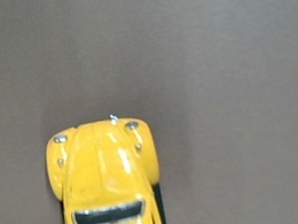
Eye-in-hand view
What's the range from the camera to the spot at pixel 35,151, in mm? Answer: I'd say 205 mm.
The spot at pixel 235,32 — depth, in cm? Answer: The spot at pixel 235,32 sits about 21.2 cm away.
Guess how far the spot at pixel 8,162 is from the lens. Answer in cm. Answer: Estimated at 20.4 cm.
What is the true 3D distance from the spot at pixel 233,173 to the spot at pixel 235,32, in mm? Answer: roughly 66 mm
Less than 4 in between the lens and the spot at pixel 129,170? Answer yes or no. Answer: No
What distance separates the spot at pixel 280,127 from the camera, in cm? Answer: Maybe 21.2 cm.
